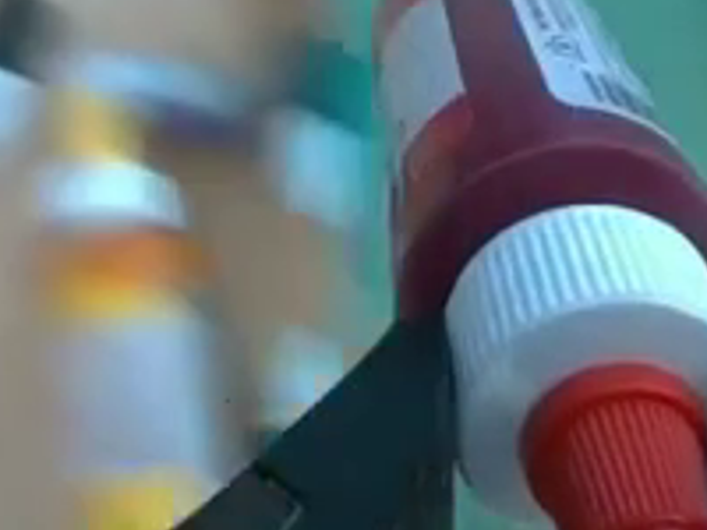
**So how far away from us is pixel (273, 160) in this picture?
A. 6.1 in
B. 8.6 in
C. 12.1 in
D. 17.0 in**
C.

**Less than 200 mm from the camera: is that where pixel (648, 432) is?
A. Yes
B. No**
A.

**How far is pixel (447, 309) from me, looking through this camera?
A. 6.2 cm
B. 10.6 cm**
B.

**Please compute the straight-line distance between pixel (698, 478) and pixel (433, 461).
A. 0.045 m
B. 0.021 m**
B.

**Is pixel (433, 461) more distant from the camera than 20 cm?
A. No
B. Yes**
A.

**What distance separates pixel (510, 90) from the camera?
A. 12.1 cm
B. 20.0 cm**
A.

